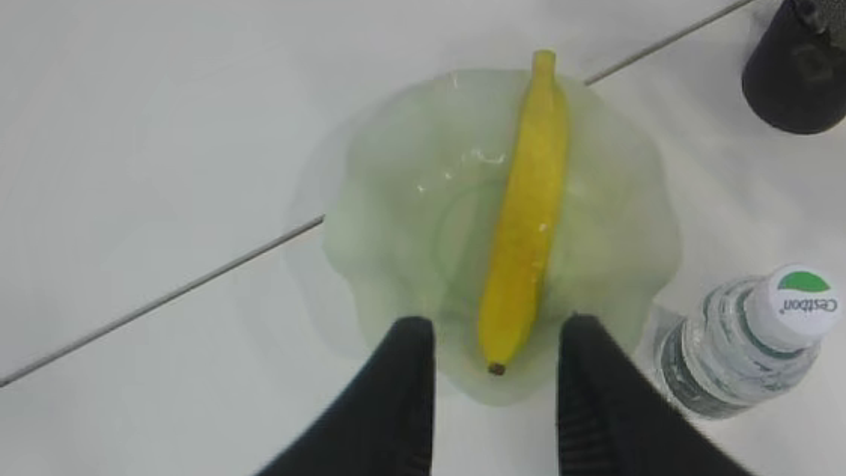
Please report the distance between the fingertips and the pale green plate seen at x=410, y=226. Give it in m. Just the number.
0.389
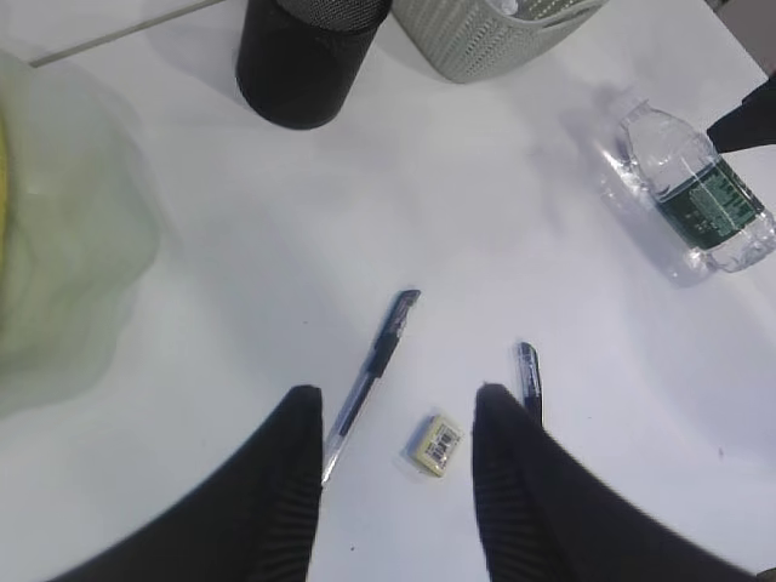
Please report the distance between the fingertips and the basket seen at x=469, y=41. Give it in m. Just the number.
0.370
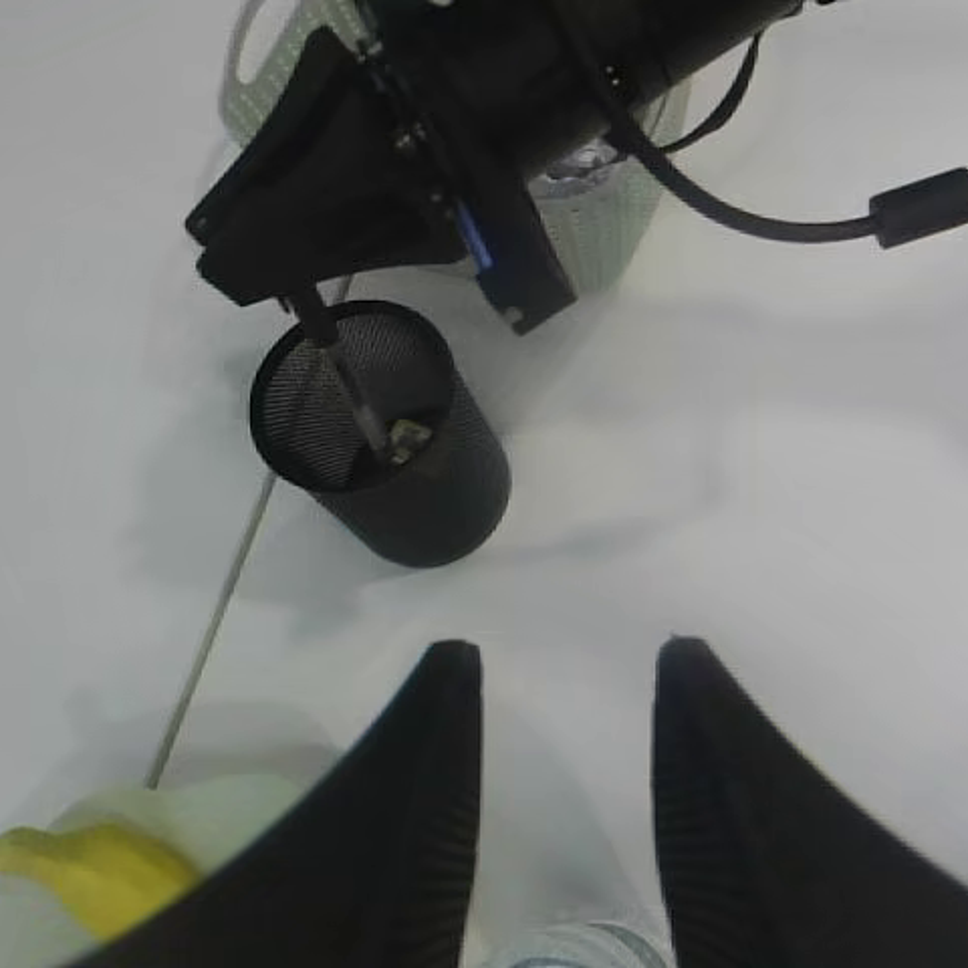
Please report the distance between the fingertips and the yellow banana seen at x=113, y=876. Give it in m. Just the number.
0.320
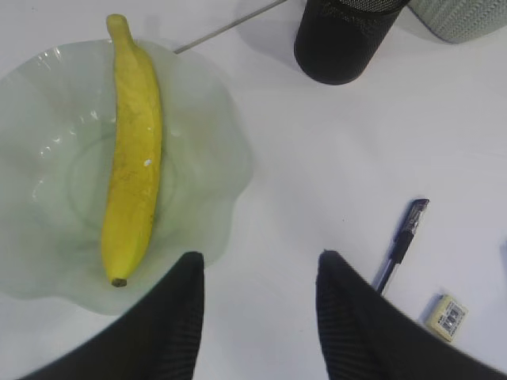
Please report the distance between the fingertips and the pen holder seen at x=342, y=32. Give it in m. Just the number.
0.266
